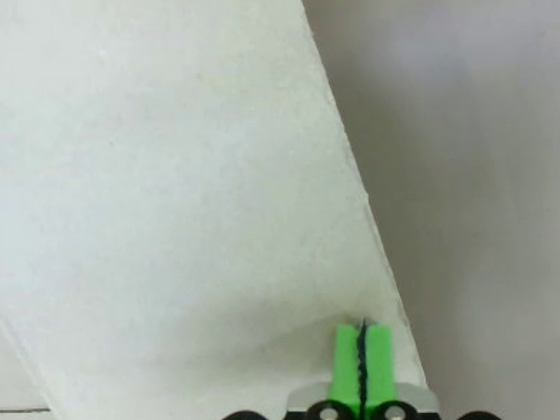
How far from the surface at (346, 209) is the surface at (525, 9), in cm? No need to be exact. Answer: 12 cm
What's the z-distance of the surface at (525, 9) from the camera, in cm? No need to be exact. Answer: 17 cm
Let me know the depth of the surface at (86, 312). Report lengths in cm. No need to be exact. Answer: 15 cm
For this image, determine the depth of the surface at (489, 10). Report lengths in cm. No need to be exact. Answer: 18 cm
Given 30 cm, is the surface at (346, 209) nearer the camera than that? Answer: yep
